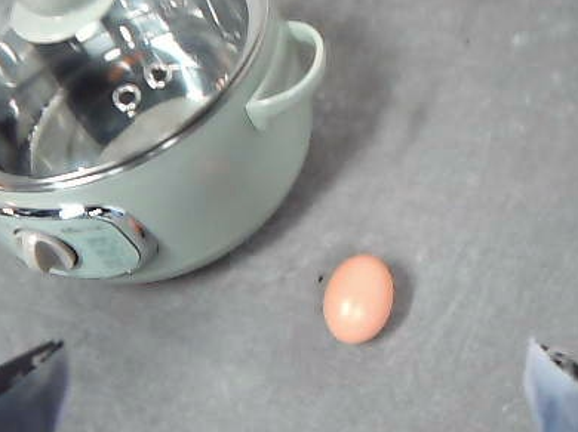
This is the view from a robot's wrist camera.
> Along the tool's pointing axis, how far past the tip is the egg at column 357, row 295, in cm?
Measured along the approach axis, the fingertips are short of the egg at column 357, row 295 by 25.8 centimeters.
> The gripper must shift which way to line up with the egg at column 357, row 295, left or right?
From the hand's current position, the egg at column 357, row 295 is to the right.
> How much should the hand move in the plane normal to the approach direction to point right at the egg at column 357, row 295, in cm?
In gripper coordinates, pointing the fingers straight at the egg at column 357, row 295 calls for a shift of 2.7 centimeters to the right and 11.1 centimeters down.
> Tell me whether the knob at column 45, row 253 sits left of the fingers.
Yes.
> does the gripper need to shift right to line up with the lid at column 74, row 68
No.
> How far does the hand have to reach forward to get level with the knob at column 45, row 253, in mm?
Along the tool axis, the knob at column 45, row 253 sits beyond the tool tip by 271 millimeters.
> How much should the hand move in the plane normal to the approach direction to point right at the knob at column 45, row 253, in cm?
In the gripper frame, pointing the fingers straight at the knob at column 45, row 253 calls for a shift of 16.3 centimeters to the left and 8.9 centimeters down.
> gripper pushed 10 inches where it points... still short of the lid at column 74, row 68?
Yes.
